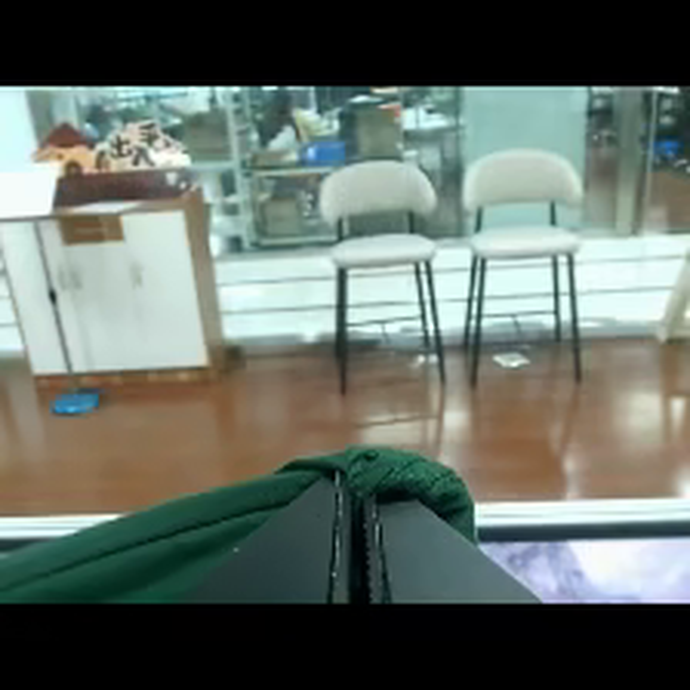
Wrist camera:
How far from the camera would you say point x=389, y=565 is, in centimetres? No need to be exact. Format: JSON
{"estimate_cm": 12}
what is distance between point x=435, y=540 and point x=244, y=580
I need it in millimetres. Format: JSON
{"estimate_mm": 35}
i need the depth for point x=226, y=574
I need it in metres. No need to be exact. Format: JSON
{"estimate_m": 0.11}
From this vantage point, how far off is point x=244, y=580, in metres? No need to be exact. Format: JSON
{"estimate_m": 0.11}
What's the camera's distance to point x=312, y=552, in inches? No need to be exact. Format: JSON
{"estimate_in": 5}
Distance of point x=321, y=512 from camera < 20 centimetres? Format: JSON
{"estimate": true}
